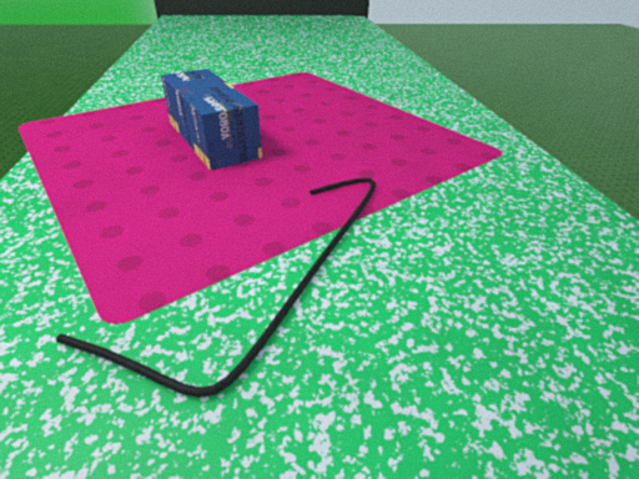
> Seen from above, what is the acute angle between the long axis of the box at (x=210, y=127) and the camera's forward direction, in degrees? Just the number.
33
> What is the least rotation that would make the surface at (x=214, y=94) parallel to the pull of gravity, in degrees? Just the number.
90
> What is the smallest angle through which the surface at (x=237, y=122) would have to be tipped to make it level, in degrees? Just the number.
90
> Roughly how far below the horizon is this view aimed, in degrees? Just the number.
38
